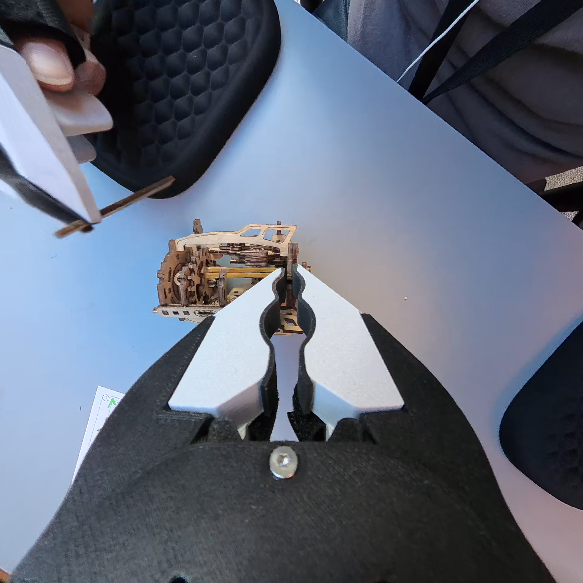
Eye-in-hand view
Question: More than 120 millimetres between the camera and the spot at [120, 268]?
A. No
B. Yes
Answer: B

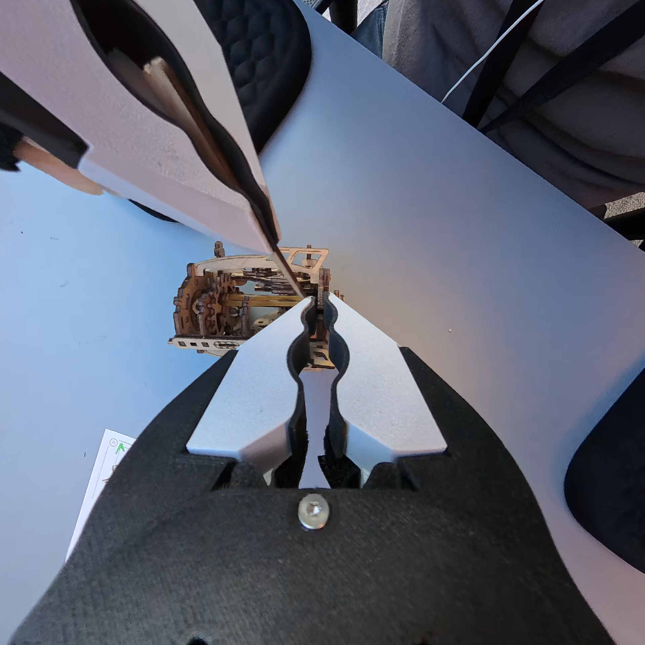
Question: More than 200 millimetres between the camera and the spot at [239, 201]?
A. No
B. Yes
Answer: A

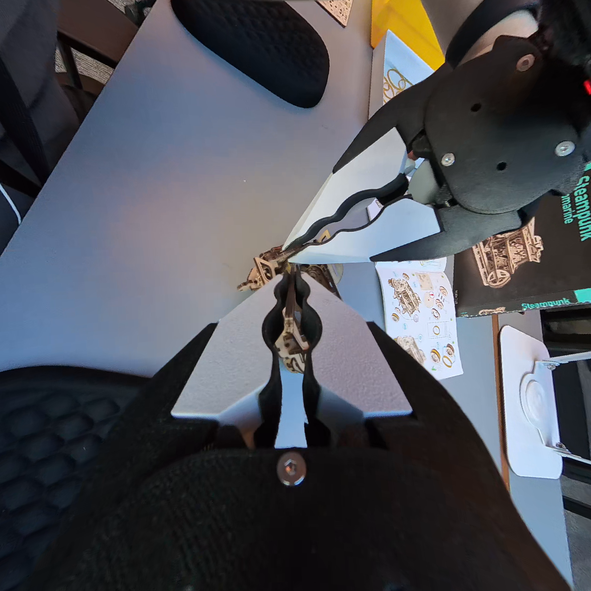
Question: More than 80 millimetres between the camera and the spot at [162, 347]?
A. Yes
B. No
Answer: A

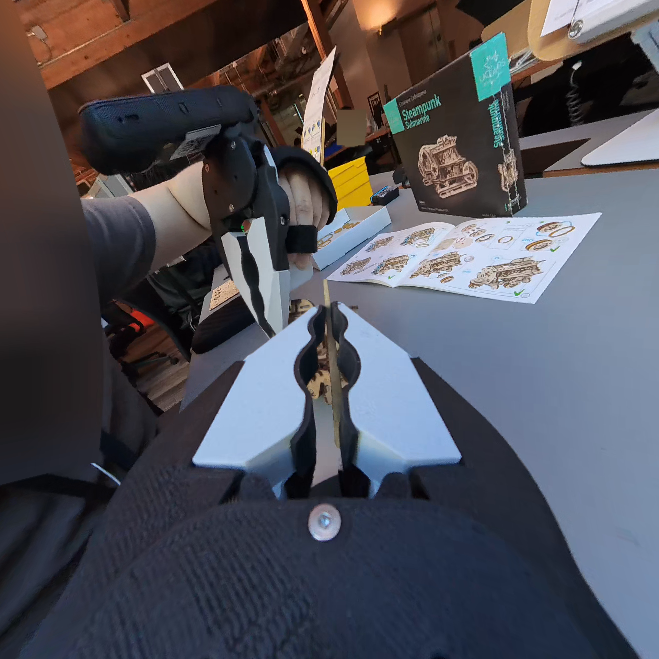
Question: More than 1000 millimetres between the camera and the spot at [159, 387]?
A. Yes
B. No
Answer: A

